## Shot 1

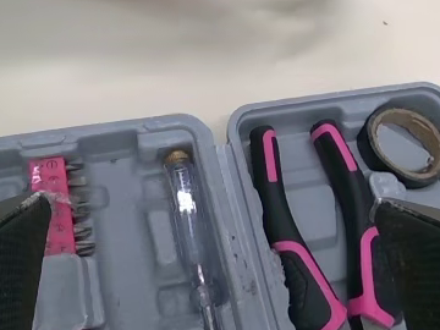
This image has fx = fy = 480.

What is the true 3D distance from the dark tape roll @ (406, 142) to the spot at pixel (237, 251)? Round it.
~11cm
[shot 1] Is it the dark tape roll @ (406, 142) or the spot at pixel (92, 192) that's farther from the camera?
The dark tape roll @ (406, 142)
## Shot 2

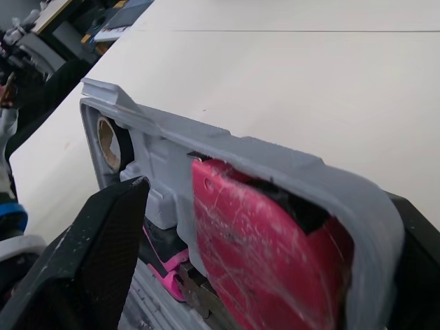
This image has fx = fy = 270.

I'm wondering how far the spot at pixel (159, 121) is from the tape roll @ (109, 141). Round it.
~6cm
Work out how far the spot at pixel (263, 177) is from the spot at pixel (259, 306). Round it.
~4cm
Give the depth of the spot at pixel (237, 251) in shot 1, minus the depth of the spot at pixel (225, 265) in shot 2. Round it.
11cm
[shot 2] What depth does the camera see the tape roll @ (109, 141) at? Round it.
~15cm
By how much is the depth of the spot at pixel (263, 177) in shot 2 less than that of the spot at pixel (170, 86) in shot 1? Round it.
19cm
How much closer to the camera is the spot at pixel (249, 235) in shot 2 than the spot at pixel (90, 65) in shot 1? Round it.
18cm
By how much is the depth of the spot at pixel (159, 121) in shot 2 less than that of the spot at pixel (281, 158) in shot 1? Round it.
12cm
